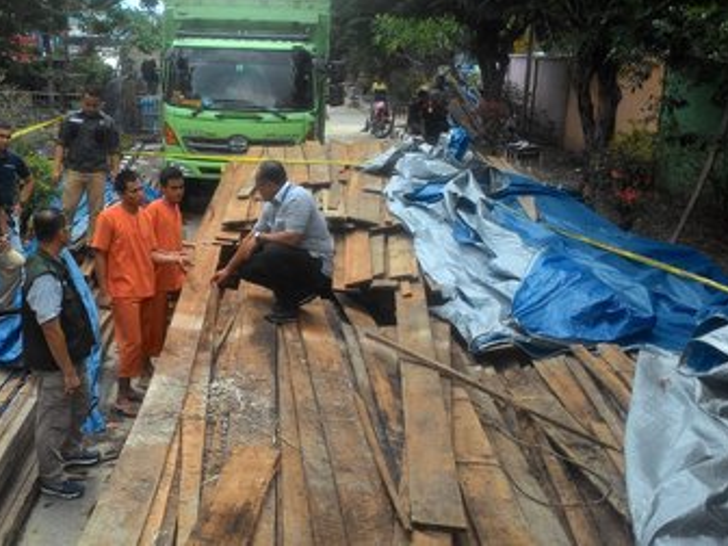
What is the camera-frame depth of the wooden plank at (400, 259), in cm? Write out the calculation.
Opposite edges: (402, 233), (402, 279)
Physical size across the line of sight: about 38.1 cm
Size in pixels = 279 - 233 = 46 px
Focal length: about 930 px
Depth = focal length * physical size / size in pixels = 930 * 38.1 / 46 = 770.3 cm
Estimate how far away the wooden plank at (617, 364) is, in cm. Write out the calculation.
Opposite edges: (599, 345), (632, 383)
Physical size across the line of sight: about 31.0 cm
Size in pixels = sqrt((632 - 599)^2 + (383 - 345)^2) = 50 px
Depth = focal length * physical size / size in pixels = 930 * 31.0 / 50 = 576.6 cm
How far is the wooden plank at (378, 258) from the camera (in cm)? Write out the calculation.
Opposite edges: (378, 233), (378, 278)
Physical size across the line of sight: about 38.3 cm
Size in pixels = 278 - 233 = 45 px
Depth = focal length * physical size / size in pixels = 930 * 38.3 / 45 = 791.5 cm
